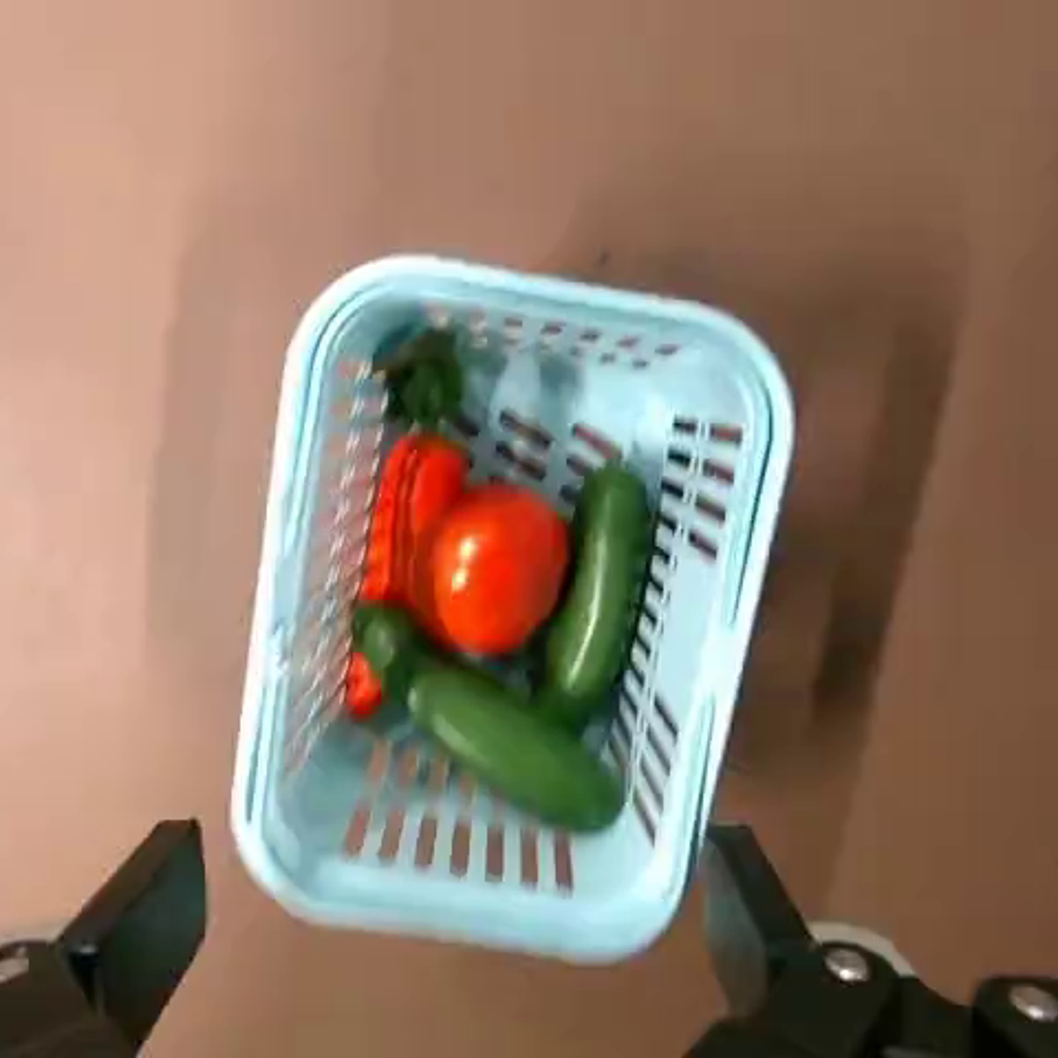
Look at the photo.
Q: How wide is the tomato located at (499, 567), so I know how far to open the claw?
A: 0.072 metres wide.
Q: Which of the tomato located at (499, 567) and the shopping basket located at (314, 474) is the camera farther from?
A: My answer is the tomato.
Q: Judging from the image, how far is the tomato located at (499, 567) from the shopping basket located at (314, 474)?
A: I get 0.115 metres.
